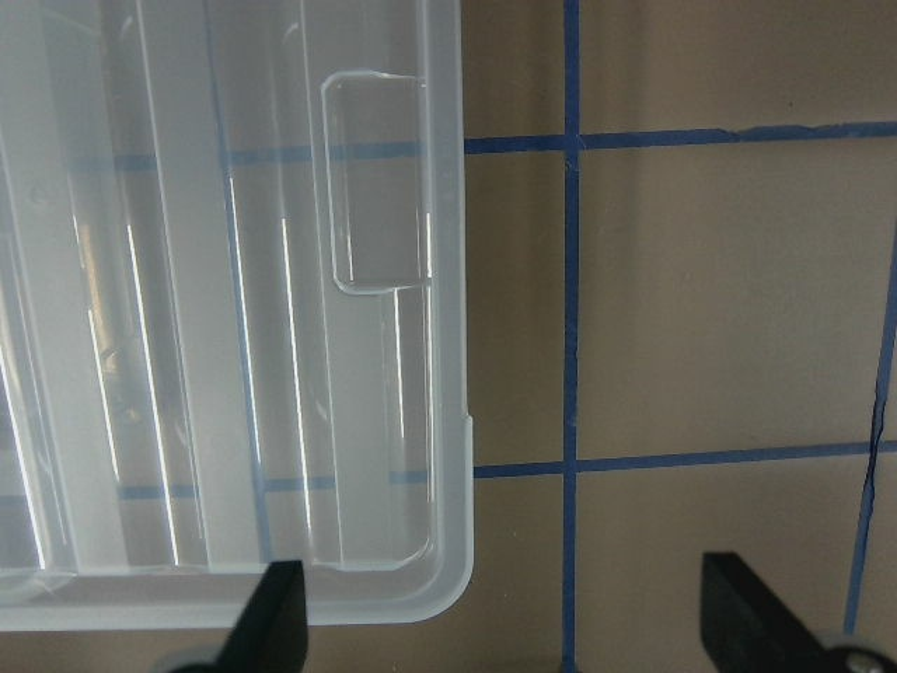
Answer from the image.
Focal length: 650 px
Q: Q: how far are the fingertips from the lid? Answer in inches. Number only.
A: 13.9
